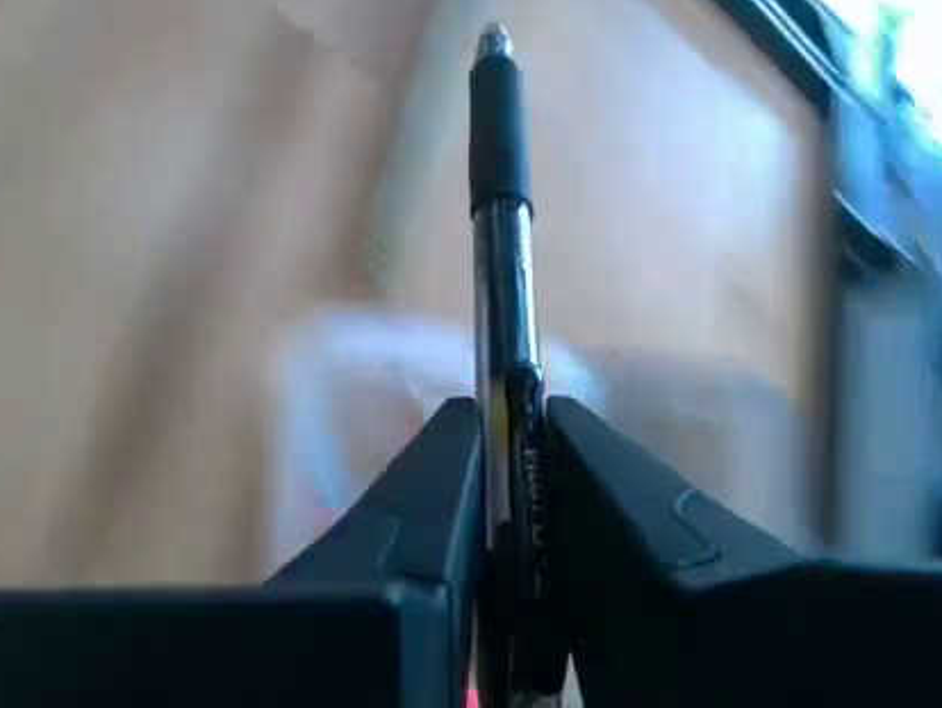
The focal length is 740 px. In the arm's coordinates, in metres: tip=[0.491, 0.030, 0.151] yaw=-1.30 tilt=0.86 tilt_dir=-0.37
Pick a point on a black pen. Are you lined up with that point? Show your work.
Black pen: pixel (497, 231)
Spot straight below the gripper: (189, 473)
Error right in the image ≈ -0.008 m, after correcting for the viewing angle (in raw pixels, the point is right of the landing spot)
Error up in the image ≈ 0.026 m
Image right, in the arm's axes = (cos(yaw), sin(yaw)) = (cos(-1.30), sin(-1.30)) = (0.267, -0.964)
Image up, in the arm's axes = (-sin(yaw), cos(yaw)) = (0.964, 0.267)
Move = error right * image right + error up * image up = -0.008 * (0.267, -0.964) + 0.026 * (0.964, 0.267) = (0.023, 0.015) m
New position = tip + move = (0.491, 0.030) + (0.023, 0.015) = (0.514, 0.045) m
Distance to move = sqrt(0.023^2 + 0.015^2) = 0.027 m
Lined up (within 0.02 m)? 0.027 >= 0.02, so no
